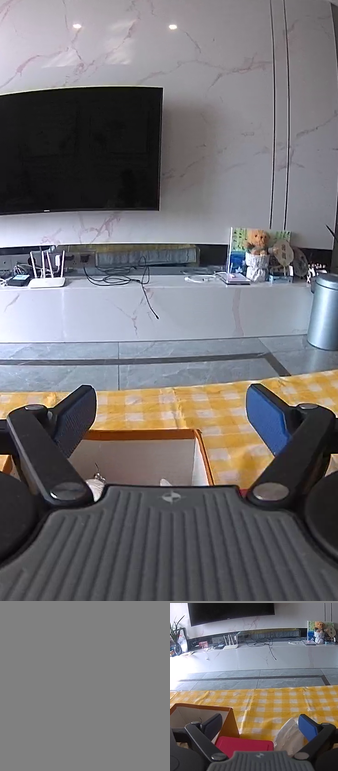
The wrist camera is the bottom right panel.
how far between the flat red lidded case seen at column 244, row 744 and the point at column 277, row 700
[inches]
12.6 in.
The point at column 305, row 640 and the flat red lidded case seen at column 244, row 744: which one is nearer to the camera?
The flat red lidded case seen at column 244, row 744.
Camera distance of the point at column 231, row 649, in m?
1.692 m.
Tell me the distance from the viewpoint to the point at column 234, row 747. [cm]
24.8 cm.
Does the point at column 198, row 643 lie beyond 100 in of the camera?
No.
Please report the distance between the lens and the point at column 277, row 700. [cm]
54.7 cm.
